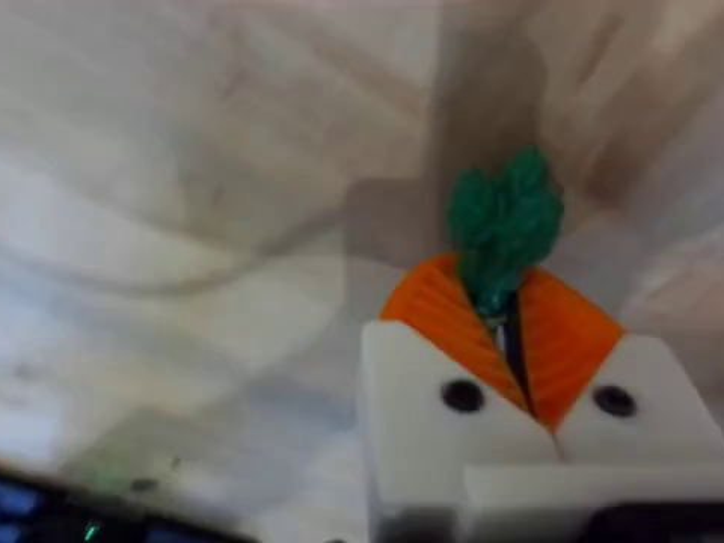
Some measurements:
### Order the spot at column 153, row 423 and the spot at column 312, row 300 by distance to the camera: which is closest?
the spot at column 312, row 300

### The spot at column 403, row 252 is how far from the camera in cm?
approx. 19.7 centimetres

### What's the range from the camera to the spot at column 166, row 411 in cm?
approx. 23.8 centimetres

